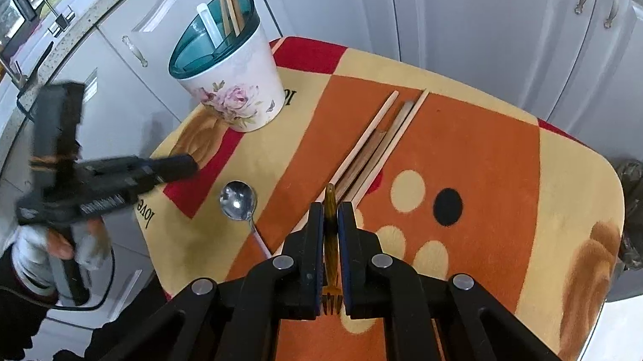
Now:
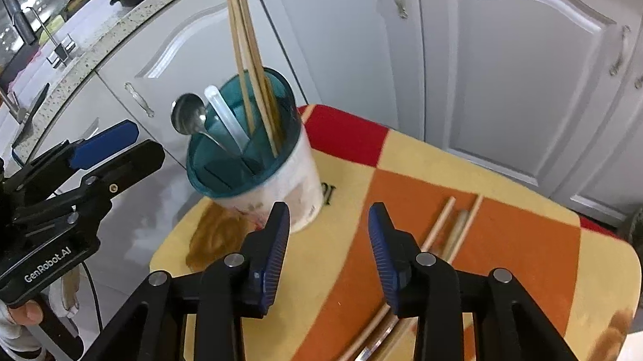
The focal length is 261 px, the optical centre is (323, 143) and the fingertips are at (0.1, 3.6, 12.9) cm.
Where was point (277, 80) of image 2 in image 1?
out of view
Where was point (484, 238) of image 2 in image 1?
[430, 126]
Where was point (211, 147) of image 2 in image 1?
[194, 51]
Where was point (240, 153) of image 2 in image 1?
[213, 51]
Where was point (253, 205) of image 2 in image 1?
[216, 85]
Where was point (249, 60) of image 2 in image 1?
out of view
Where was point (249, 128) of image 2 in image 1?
[225, 34]
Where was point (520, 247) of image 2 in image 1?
[470, 136]
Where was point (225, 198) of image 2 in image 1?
[195, 74]
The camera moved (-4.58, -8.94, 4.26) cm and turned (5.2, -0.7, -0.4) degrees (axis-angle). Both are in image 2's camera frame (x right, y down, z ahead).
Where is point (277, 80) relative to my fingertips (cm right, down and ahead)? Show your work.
Match in image 1: out of view, so can't triangulate
Depth by eye ≈ 22.6 cm
Right of the camera ≈ -4.1 cm
Down from the camera ≈ -5.6 cm
Offset = (right, down, depth) - fingertips = (-4.1, -5.6, 22.6) - (0.1, 3.6, 12.9) = (-4.2, -9.2, 9.7) cm
Between the fingers? no
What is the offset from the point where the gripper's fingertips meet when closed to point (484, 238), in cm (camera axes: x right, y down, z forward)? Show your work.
Match in image 1: (430, 126)
Lens distortion: too large to triangulate
Depth by eye ≈ 21.2 cm
Right of the camera ≈ 16.1 cm
Down from the camera ≈ 9.4 cm
Offset = (right, down, depth) - fingertips = (16.1, 9.4, 21.2) - (0.1, 3.6, 12.9) = (16.0, 5.8, 8.3) cm
Between the fingers? no
